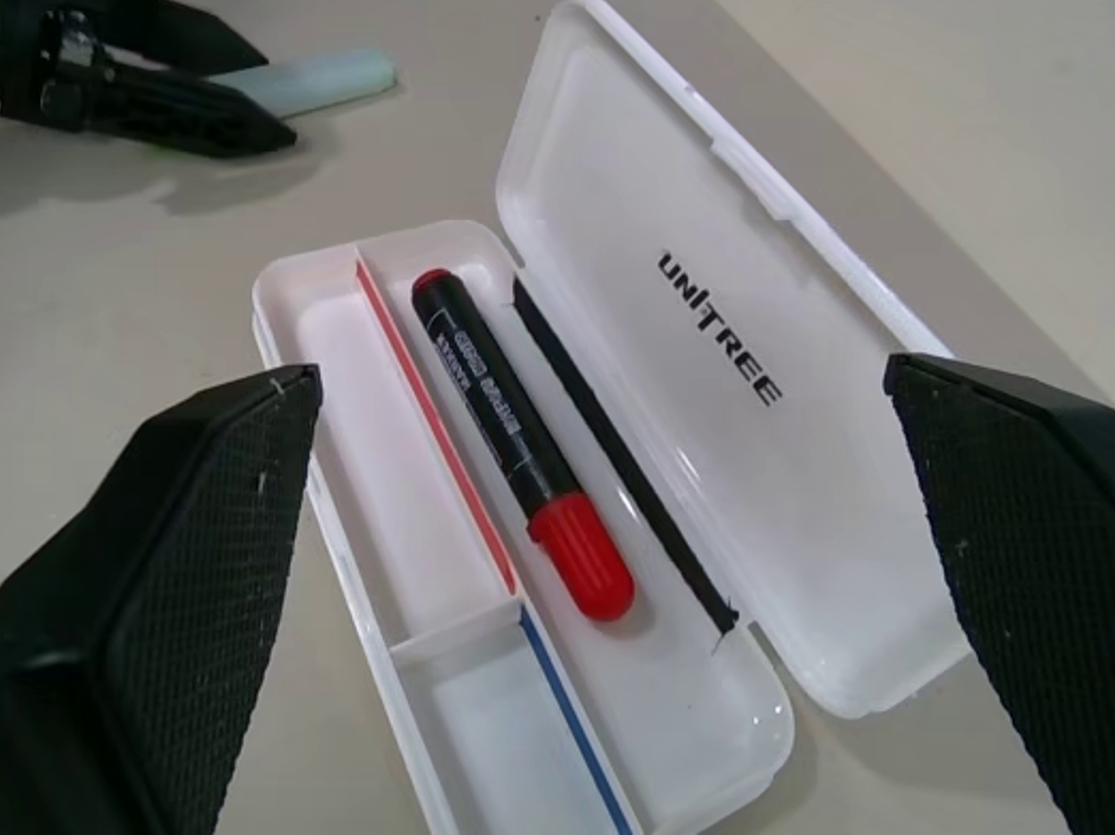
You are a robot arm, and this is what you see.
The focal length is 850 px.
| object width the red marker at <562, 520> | 0.6 inches |
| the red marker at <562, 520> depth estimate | 8.8 inches |
